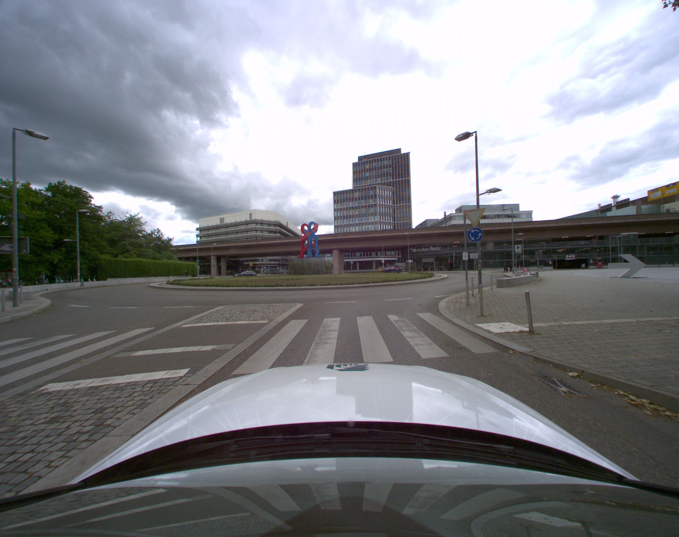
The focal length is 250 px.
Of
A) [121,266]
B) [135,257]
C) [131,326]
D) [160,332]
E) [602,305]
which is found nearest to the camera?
[160,332]

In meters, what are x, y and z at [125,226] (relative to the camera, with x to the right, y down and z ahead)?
(-50.27, -9.09, 58.39)

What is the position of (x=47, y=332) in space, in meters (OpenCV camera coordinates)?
(-8.47, 1.85, 7.25)

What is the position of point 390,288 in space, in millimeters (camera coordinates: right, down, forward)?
(3267, 1520, 17855)

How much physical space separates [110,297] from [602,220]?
86906 millimetres

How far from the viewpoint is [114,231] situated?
54191 millimetres

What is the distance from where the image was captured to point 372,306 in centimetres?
987

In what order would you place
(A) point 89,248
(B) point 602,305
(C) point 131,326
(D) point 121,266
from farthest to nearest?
1. (D) point 121,266
2. (A) point 89,248
3. (B) point 602,305
4. (C) point 131,326

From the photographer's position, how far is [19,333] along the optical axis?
732cm

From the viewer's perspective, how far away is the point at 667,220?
57.4 m

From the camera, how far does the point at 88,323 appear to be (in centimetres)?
846

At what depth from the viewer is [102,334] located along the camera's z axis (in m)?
6.60

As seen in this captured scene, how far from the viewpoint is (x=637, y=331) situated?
501 centimetres

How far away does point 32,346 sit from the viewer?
5.70 metres

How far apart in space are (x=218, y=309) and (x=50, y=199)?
50.0 m

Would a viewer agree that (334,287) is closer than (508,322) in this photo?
No

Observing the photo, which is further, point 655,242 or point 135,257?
point 655,242

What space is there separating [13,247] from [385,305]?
1768cm

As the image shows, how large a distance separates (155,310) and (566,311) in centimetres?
1482

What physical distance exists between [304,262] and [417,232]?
44.3 meters

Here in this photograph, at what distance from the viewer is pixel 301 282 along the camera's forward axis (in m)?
21.8

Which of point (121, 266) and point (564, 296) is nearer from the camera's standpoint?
point (564, 296)

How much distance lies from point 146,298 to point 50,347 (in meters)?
11.2
